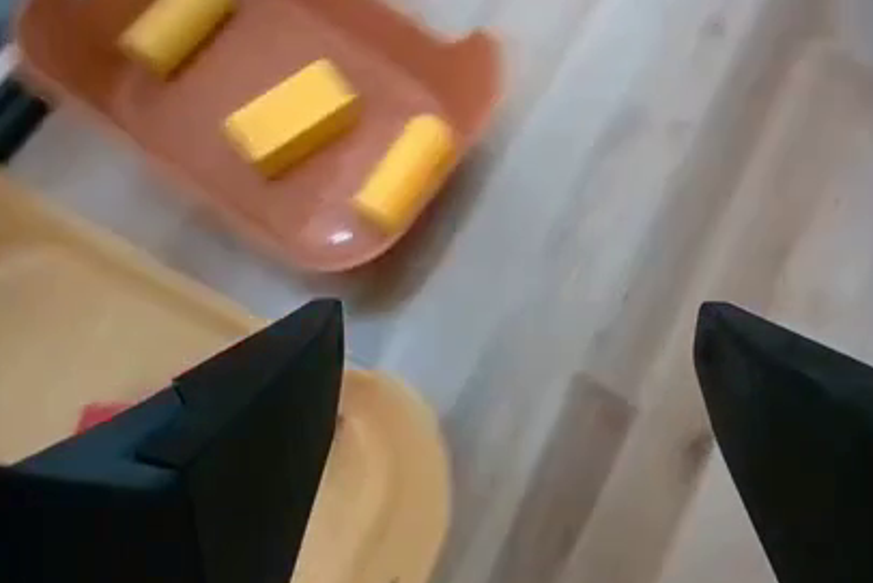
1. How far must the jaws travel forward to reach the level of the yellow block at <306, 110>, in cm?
About 26 centimetres
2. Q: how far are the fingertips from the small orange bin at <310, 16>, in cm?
About 33 centimetres
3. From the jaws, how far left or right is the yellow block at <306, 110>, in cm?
Left by 9 centimetres
